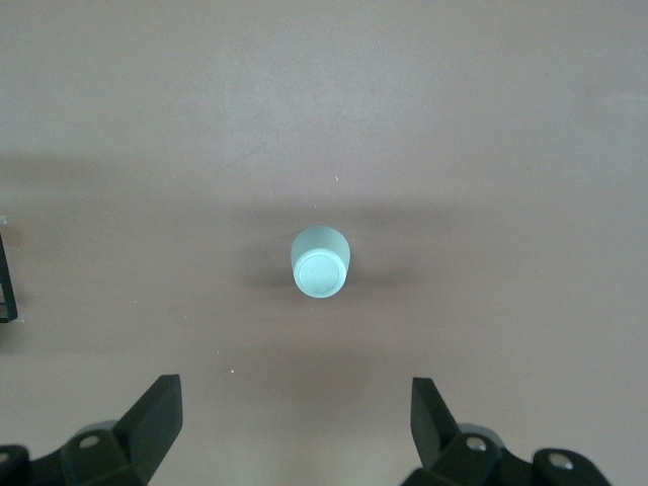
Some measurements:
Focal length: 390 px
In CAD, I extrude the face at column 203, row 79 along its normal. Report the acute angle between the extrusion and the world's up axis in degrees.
0

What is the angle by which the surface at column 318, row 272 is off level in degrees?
9

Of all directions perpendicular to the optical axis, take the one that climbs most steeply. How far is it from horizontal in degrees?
14

